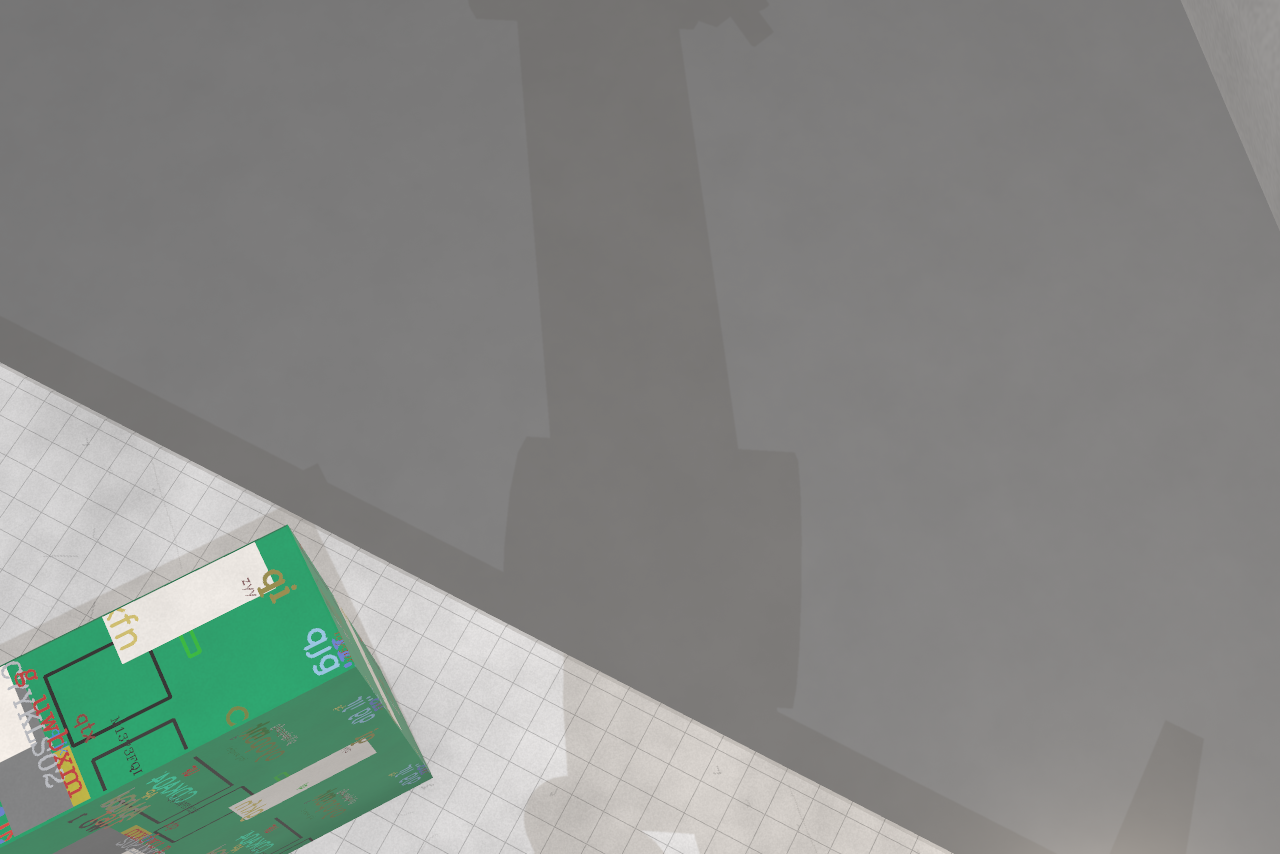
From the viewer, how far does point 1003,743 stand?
134.4cm

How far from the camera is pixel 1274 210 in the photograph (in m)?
0.161

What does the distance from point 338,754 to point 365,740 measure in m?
0.011

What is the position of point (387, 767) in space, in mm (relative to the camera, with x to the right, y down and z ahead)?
(-97, 131, 664)

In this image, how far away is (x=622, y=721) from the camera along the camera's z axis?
28.49 inches

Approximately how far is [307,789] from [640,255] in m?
0.927

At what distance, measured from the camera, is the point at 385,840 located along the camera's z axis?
70.7cm

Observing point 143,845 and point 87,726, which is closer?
point 87,726

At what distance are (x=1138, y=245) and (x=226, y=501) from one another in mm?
984

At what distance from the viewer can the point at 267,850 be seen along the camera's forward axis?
2.240ft

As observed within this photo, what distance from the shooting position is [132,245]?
4.982ft

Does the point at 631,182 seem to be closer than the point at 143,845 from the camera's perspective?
No

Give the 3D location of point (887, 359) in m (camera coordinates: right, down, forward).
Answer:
(0.211, -0.058, 1.467)

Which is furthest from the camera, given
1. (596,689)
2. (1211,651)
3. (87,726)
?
(1211,651)

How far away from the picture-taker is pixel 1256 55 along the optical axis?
0.498 ft

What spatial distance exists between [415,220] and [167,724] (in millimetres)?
1031

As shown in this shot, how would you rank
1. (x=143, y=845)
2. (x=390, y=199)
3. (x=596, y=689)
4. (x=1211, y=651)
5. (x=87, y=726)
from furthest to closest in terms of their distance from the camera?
(x=390, y=199), (x=1211, y=651), (x=596, y=689), (x=143, y=845), (x=87, y=726)

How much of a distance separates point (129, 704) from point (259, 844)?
0.155 m

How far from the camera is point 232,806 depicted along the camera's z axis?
0.604 metres

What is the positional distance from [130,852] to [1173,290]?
113.0 centimetres

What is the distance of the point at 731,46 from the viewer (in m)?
1.586

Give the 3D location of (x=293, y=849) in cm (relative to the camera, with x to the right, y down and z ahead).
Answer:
(-14.1, 17.3, 70.3)
